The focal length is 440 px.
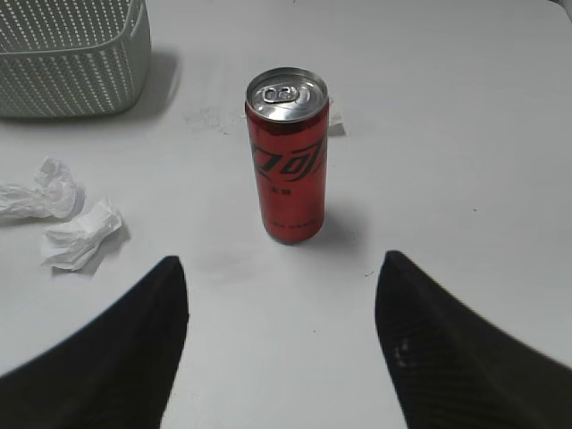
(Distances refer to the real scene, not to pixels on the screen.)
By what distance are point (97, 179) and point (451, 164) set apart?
350 millimetres

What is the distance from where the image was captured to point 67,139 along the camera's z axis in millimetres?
476

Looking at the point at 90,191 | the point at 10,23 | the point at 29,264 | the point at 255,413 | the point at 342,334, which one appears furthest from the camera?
the point at 10,23

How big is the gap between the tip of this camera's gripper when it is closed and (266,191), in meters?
0.213

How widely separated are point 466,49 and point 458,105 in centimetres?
10.6

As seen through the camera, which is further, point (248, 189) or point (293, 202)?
point (248, 189)

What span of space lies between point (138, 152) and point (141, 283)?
38.6cm

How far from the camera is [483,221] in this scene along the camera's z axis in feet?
1.274

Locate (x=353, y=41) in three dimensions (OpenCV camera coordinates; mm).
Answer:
(84, -202, 566)

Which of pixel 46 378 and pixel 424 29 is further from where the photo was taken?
pixel 424 29

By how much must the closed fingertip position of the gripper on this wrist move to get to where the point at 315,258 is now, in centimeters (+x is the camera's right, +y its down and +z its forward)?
(2.4, 2.6, 25.1)

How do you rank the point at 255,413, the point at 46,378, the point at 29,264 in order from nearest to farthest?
the point at 46,378 → the point at 255,413 → the point at 29,264

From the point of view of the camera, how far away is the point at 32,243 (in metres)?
0.394

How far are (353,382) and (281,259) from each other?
0.370ft

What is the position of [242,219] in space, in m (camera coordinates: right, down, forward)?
(-0.041, 0.019, 0.401)

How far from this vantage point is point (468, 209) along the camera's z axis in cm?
39.7

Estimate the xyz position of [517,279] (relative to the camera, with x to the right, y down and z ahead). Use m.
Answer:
(0.183, 0.065, 0.352)

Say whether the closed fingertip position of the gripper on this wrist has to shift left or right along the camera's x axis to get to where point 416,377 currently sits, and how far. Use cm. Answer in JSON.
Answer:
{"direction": "right", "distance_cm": 2.9}

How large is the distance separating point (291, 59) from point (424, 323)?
0.502 m

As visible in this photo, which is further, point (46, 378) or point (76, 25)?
point (76, 25)

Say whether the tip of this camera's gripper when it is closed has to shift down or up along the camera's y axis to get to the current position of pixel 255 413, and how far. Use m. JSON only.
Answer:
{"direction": "down", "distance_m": 0.121}

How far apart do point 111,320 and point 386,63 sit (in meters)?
0.510

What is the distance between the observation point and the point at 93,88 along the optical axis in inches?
17.80

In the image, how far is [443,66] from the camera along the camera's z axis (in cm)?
52.6

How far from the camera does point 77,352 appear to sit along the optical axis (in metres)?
0.075

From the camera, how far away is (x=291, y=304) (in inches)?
13.68

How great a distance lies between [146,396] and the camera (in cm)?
8.8
